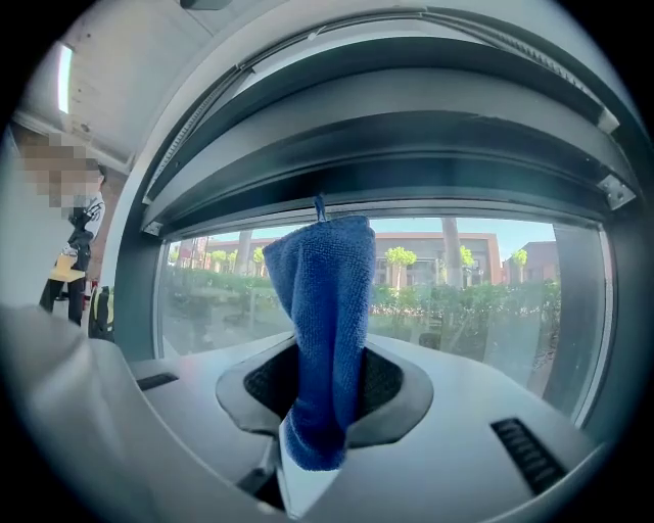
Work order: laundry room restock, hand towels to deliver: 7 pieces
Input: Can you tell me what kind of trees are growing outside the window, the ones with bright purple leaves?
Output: The trees outside the window have green leaves, not purple, and I can't tell what kind they are.
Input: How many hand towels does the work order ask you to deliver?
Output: 7 pieces
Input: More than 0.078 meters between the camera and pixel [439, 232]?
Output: Yes
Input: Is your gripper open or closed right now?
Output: Closed on something
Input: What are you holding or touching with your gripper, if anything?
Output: I am holding a blue cloth.
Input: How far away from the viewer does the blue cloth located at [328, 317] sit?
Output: The camera is 0.074 meters from the blue cloth located at [328, 317].
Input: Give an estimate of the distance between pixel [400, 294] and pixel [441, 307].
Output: 0.046 meters or so.
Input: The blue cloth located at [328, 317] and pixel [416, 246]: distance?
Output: Estimated: 0.118 meters.
